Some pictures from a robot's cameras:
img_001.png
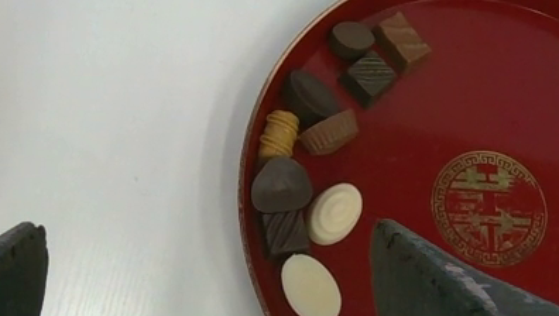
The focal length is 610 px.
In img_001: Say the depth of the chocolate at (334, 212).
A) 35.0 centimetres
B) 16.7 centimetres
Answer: A
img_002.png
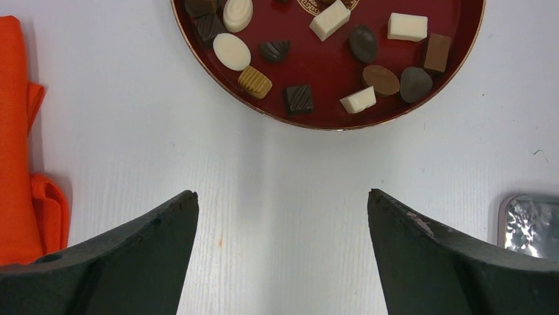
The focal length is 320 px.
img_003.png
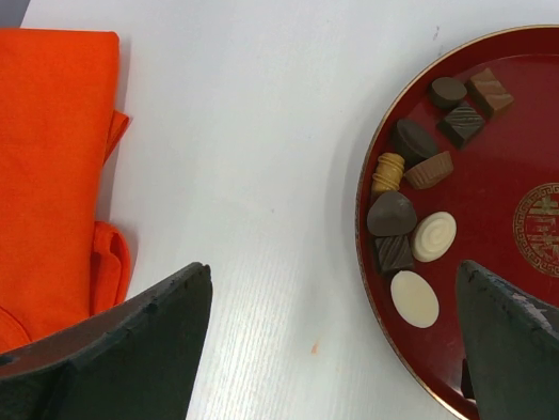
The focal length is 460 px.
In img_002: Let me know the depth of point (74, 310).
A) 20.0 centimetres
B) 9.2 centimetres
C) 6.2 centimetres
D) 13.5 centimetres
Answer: C
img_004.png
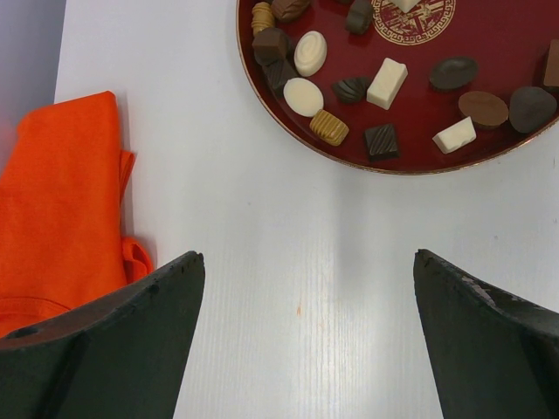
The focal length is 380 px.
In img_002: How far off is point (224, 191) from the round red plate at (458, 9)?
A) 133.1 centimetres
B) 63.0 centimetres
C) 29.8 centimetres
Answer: C
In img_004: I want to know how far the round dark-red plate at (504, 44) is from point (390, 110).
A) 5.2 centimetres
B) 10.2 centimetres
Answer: B
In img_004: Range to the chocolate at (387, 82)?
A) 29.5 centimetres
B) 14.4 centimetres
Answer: A
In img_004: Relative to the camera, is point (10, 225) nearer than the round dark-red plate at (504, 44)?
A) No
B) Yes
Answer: A
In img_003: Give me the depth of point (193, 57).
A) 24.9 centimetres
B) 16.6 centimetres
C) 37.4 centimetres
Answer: C
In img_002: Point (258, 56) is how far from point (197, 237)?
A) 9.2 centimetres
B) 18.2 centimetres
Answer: B
